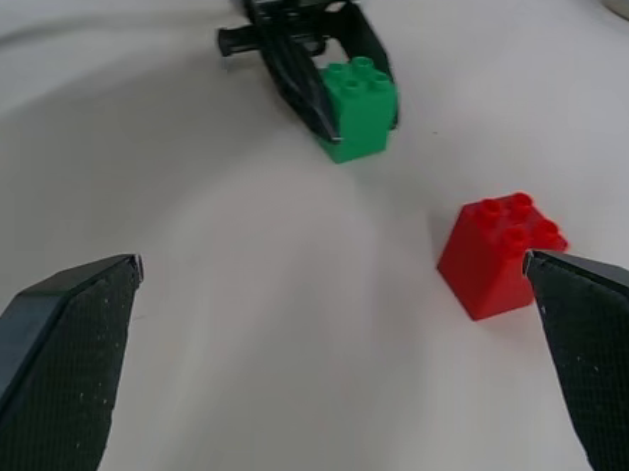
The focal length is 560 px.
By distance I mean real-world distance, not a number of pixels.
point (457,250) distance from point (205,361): 10.8cm
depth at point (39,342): 6.5cm
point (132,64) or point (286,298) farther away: Point (132,64)
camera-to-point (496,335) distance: 22.0cm
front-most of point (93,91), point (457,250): Point (457,250)
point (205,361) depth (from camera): 19.9cm
